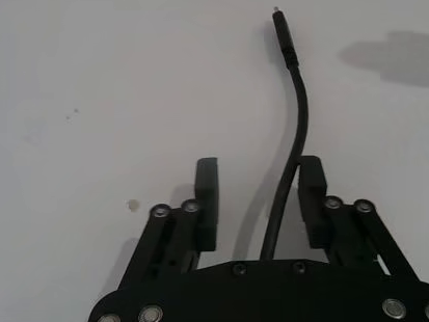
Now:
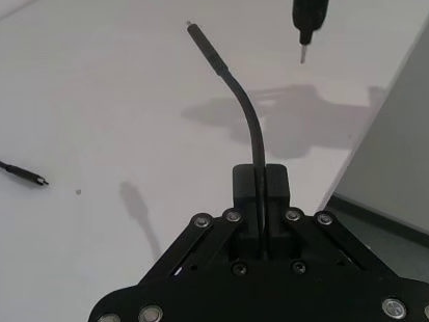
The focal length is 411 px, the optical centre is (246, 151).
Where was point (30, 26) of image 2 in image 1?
out of view
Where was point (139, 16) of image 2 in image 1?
out of view
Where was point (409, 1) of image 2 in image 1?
out of view
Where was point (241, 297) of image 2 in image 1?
on the gripper
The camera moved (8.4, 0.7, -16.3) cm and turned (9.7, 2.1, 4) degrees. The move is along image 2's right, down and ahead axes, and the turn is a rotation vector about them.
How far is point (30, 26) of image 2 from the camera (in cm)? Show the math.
In image 1: out of view, so can't triangulate
Depth by eye ≈ 57.1 cm
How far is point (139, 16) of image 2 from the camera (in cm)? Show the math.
In image 1: out of view, so can't triangulate
Depth by eye ≈ 55.9 cm
